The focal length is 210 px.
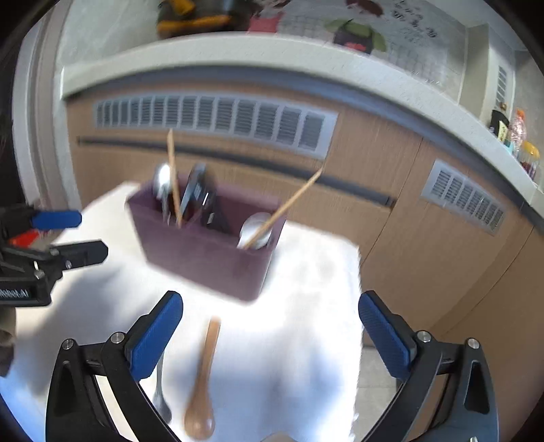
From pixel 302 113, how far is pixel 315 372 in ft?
1.15

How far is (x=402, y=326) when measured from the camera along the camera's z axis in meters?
0.07

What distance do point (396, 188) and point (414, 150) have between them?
0.08m

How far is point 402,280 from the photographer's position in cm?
42.5

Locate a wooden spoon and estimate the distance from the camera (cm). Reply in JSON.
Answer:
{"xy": [204, 381], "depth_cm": 16.5}

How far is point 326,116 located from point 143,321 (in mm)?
334

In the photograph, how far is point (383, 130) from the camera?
0.27 metres

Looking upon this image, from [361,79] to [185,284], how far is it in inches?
14.77

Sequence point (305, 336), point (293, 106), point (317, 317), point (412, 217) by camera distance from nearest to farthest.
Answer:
point (305, 336), point (317, 317), point (293, 106), point (412, 217)

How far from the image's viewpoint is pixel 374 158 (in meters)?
0.30

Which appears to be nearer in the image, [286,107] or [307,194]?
[286,107]

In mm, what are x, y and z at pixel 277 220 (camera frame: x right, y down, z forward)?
(7, -11, 228)

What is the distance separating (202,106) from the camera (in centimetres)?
30.8

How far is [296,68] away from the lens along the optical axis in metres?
0.23

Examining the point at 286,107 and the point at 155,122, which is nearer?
the point at 286,107

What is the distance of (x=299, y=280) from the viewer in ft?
0.96

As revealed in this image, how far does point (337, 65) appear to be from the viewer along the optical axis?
21.4 cm

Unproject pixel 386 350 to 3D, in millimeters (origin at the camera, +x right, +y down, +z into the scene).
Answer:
(50, 52, 70)
